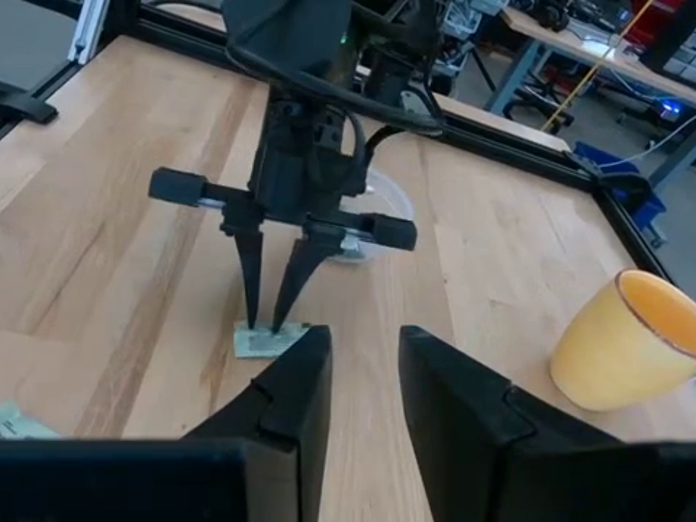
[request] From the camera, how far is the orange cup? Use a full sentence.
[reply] From the viewpoint of this photo, the orange cup is 330 mm away.
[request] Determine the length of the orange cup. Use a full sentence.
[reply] The estimated length of the orange cup is 121 mm.
